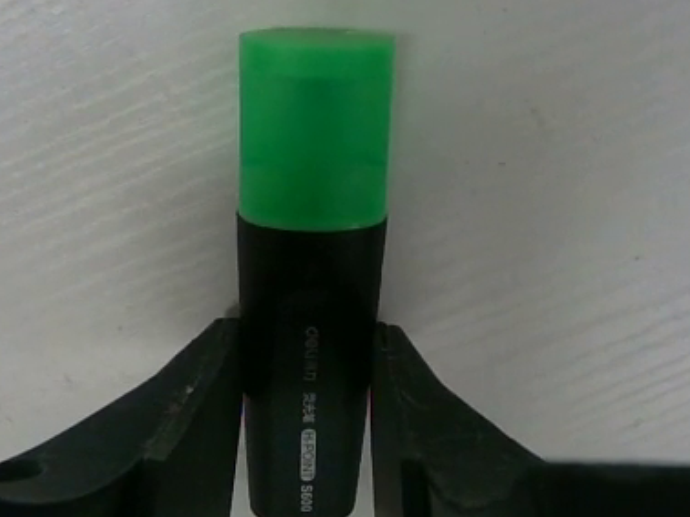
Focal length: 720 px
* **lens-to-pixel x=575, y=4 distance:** 0.127 m
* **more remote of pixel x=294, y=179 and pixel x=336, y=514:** pixel x=336, y=514
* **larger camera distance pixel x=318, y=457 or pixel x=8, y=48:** pixel x=318, y=457
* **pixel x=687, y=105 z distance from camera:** 0.137 m
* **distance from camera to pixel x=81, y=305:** 0.144 m
